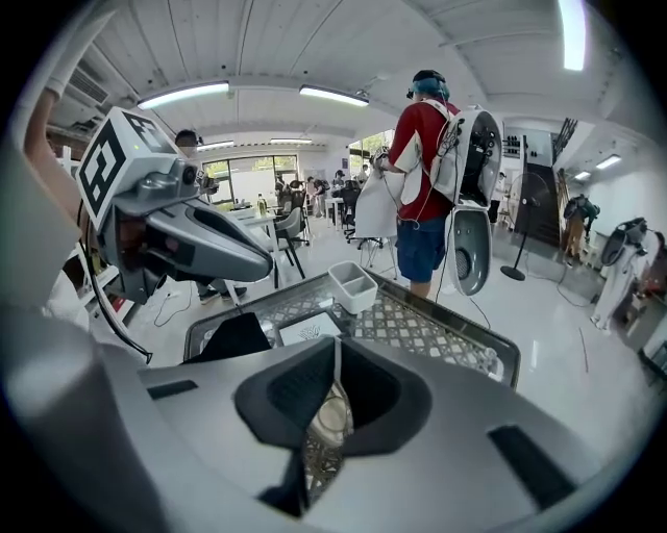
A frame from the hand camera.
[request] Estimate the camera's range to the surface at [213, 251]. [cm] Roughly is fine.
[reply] Around 9 cm.
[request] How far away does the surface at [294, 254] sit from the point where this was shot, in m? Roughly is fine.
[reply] The camera is 1.61 m from the surface at [294, 254].
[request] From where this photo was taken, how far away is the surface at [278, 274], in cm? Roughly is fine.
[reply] Around 157 cm.
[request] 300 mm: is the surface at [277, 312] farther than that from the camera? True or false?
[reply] True.
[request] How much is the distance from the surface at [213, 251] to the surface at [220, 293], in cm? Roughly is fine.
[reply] They're about 186 cm apart.
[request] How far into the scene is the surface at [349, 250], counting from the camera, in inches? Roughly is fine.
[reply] Close to 100 in.
